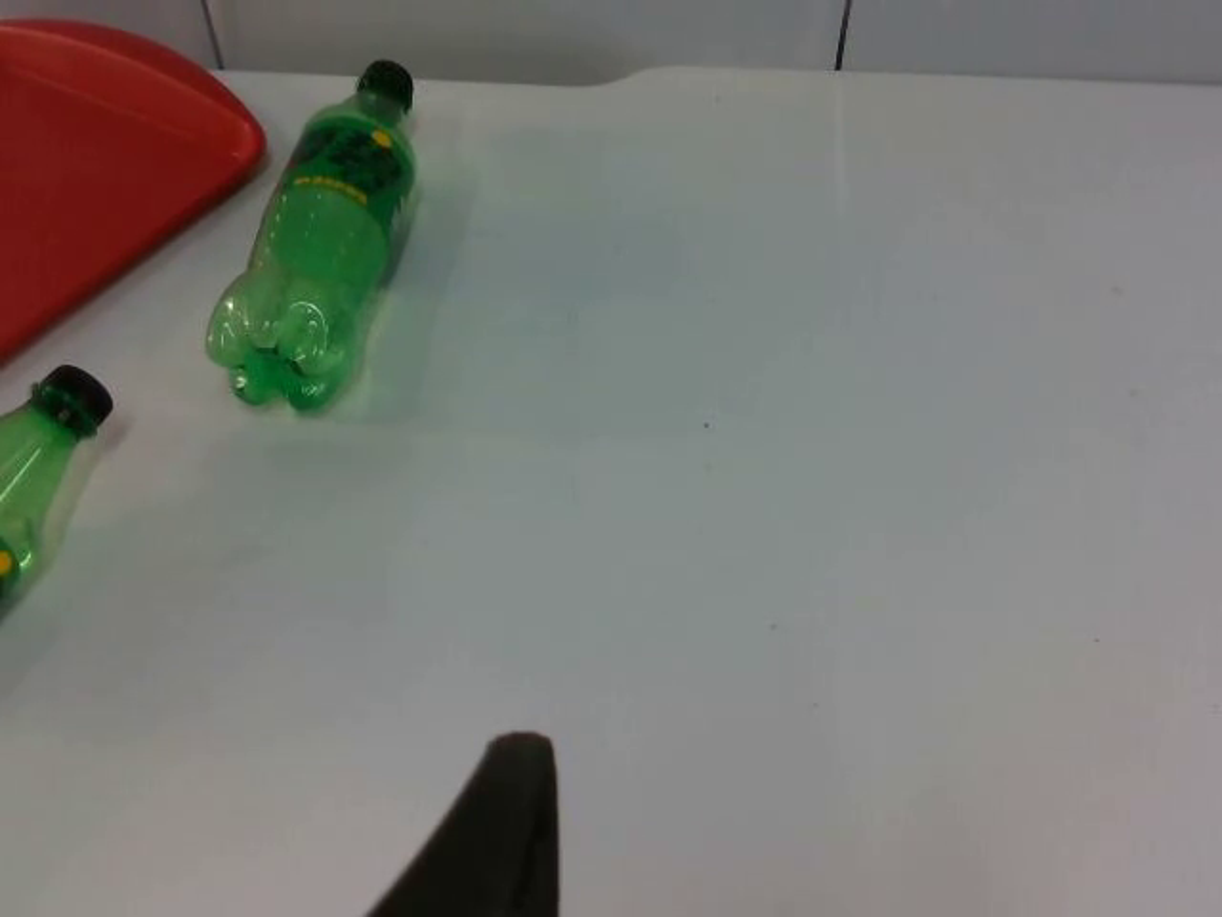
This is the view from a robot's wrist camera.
Query: If something struck the red tray at pixel (x=125, y=142) on its left as seen in the photo, would the red tray at pixel (x=125, y=142) move toward the middle or the edge of the frame?
Result: the middle
Query: If the camera rolled a half turn around its lens axis, which side of the image would the red tray at pixel (x=125, y=142) be on, right or left?
Result: right
Query: Suppose the bottle at pixel (x=291, y=323) gets nudged to the right in the picture; would it end up more centred?
Result: yes
